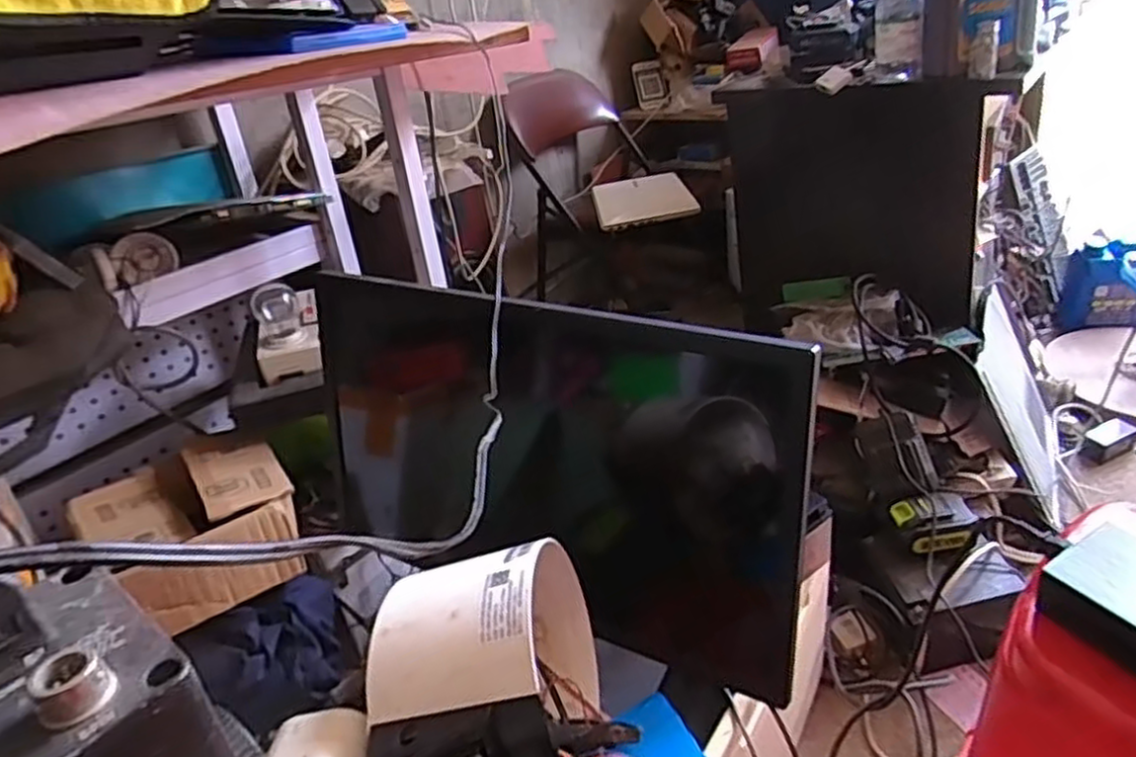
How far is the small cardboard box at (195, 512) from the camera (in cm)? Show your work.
Edge pixels: (76, 537), (272, 450)
Actual size ≈ 26.6 cm
Apparent size = √((272 - 76)² + (537 - 450)²) = 214 px
Focal length ≈ 700 px
Distance = focal length · actual size / apparent size = 700 · 26.6 / 214 = 87.0 cm
